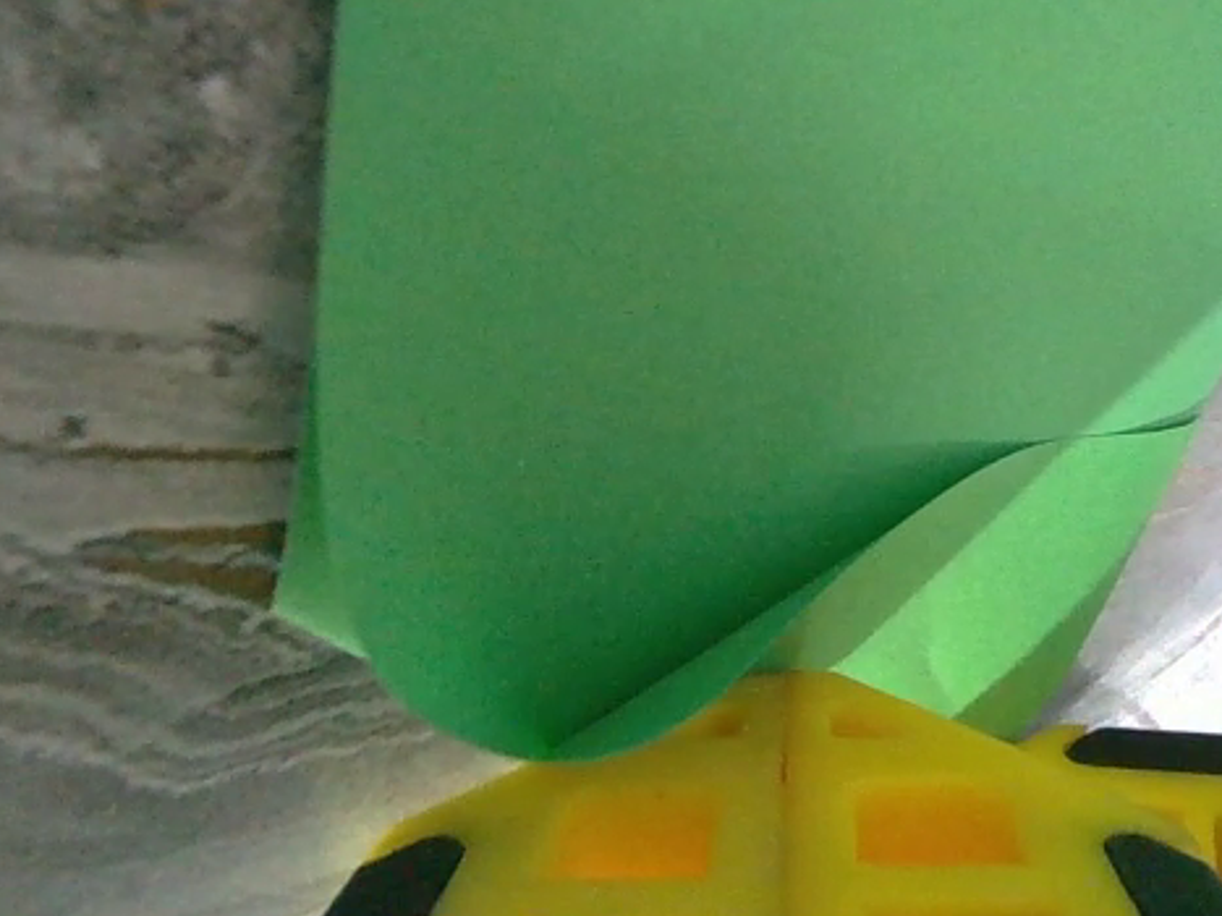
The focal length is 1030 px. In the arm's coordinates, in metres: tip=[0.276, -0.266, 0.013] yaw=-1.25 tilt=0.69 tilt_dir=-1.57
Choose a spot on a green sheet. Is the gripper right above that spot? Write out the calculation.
Green sheet: at (849, 113)
Going straight down, the gripper lands at: (766, 719)
Gap right in the picture ≈ 0.006 m
Gap up in the picture ≈ 0.058 m
Picture right, in the arm's axes = (cos(yaw), sin(yaw)) = (cos(-1.25), sin(-1.25)) = (0.315, -0.949)
Picture up, in the arm's axes = (-sin(yaw), cos(yaw)) = (0.949, 0.315)
Move = gap right × picture right + gap up × picture up = 0.006 × (0.315, -0.949) + 0.058 × (0.949, 0.315) = (0.057, 0.013) m
Target = tip + move = (0.276, -0.266) + (0.057, 0.013) = (0.333, -0.253) m
Distance to move = √(0.057² + 0.013²) = 0.058 m
Lined up (within 0.02 m)? 0.058 ≥ 0.02, so no
